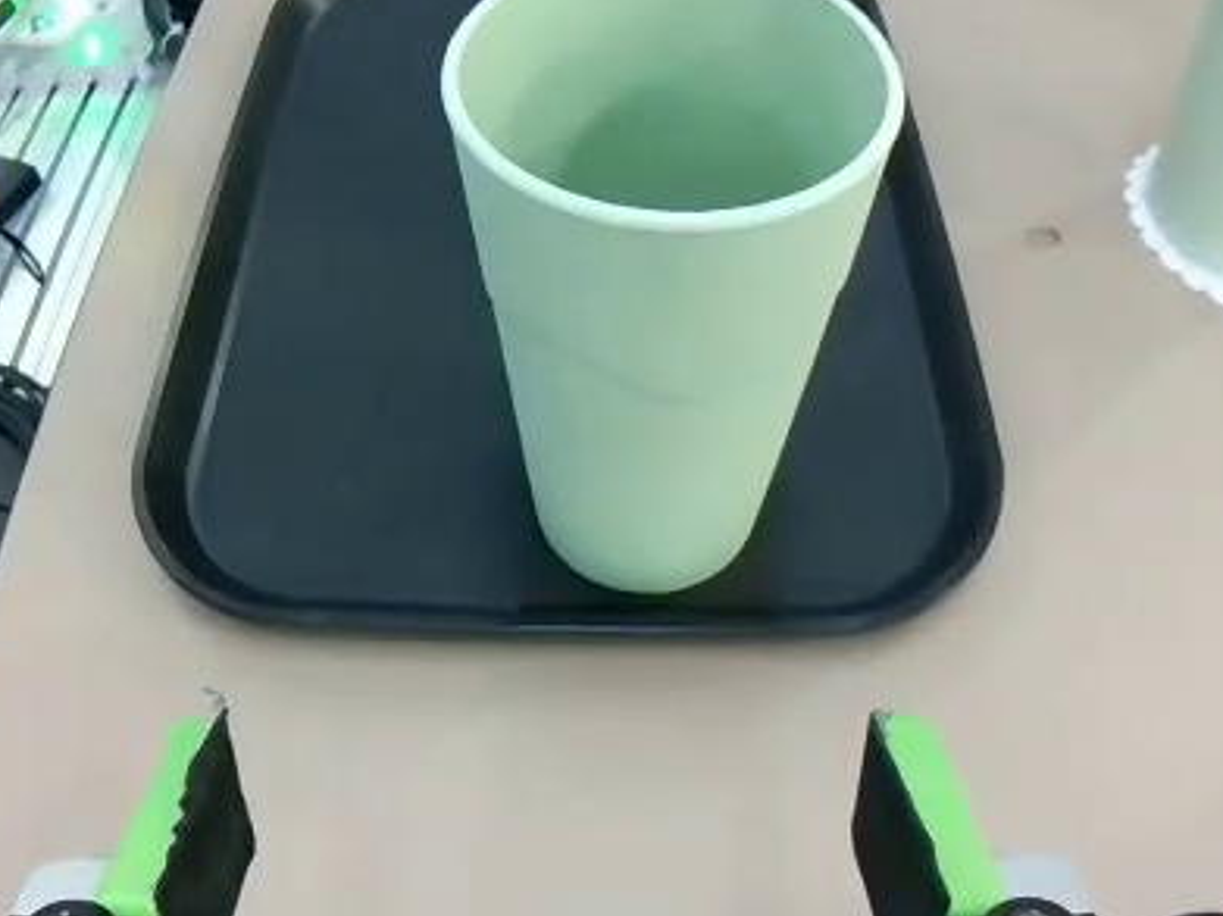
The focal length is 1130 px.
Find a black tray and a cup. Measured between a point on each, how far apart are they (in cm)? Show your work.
Black tray: pixel (326, 461), depth ~ 34.3 cm
Cup: pixel (677, 117), depth ~ 25.2 cm
Difference across the image ~ 12.6 cm
Depth difference = 34.3 - 25.2 = 9.1 cm
Total distance = sqrt(difference across the image**2 + depth difference**2) = sqrt(12.6**2 + 9.1**2) = 15.5 cm
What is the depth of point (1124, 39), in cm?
45.6
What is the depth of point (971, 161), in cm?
41.0
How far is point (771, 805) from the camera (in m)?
0.28
